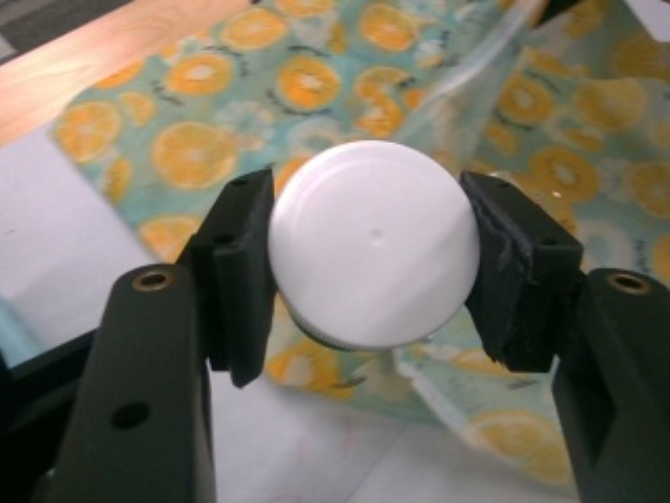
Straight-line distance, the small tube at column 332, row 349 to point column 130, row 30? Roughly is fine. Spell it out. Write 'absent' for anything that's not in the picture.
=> absent
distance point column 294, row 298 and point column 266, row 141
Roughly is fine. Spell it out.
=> two hundred forty-eight millimetres
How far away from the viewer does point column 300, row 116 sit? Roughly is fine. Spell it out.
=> three hundred twenty-one millimetres
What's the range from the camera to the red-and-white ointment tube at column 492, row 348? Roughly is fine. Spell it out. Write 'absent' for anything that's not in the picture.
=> absent
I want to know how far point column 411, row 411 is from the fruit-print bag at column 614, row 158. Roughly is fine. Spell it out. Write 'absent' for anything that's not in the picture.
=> two hundred thirty-nine millimetres
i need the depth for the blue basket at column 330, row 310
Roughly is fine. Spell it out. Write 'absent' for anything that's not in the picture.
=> absent
